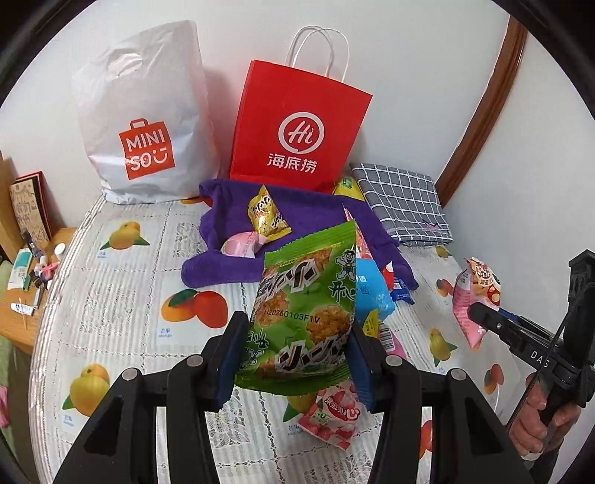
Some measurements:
Input: Is the green snack packet located at [305, 317] farther from the camera than the purple towel located at [231, 227]?
Output: No.
Input: Using depth, how far is the yellow packet located at [266, 216] from the small pink packet located at [330, 416]? I need it in mm. Reply in plain English.
Output: As the crow flies, the yellow packet located at [266, 216] to the small pink packet located at [330, 416] is 289 millimetres.
Input: i need the depth for the red paper bag located at [301, 130]
I need it in mm. Reply in plain English.
Output: In camera coordinates, the red paper bag located at [301, 130] has a depth of 360 millimetres.
Input: What is the distance between the green snack packet located at [305, 317] and the white Miniso bag located at [145, 119], measured point to point? I need it in mm. Reply in plain English.
Output: Measured point to point, the green snack packet located at [305, 317] and the white Miniso bag located at [145, 119] are 351 millimetres apart.
Input: Seen from the camera, which is farther off, point [298, 417] or the yellow packet located at [266, 216]? Reply in plain English.
Output: Of the two, point [298, 417] and the yellow packet located at [266, 216], the farther is the yellow packet located at [266, 216].
Input: Work out which of the small pink packet located at [330, 416] and the white Miniso bag located at [145, 119] is closer to the camera. Reply in plain English.
Output: Between the small pink packet located at [330, 416] and the white Miniso bag located at [145, 119], the one that comes first in depth is the small pink packet.
